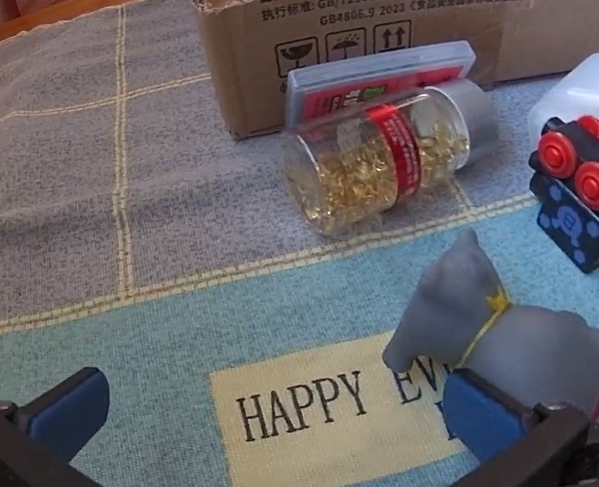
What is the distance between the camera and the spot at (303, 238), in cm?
Depth: 22 cm.

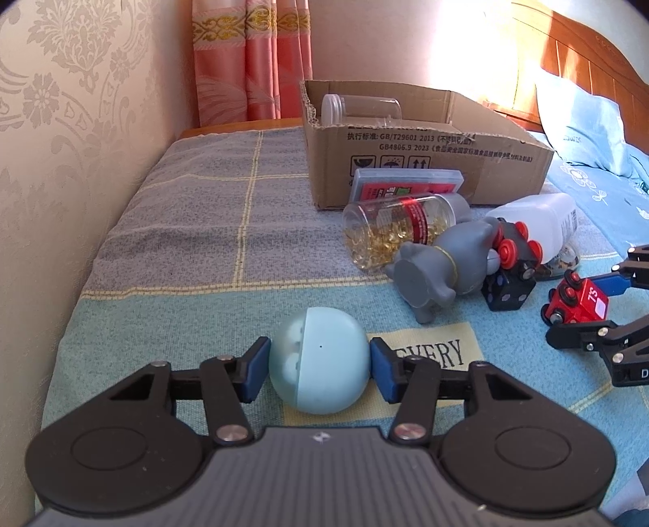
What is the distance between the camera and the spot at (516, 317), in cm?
Depth: 18 cm.

